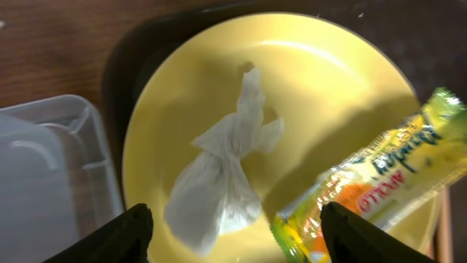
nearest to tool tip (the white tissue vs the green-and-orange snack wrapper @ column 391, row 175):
white tissue
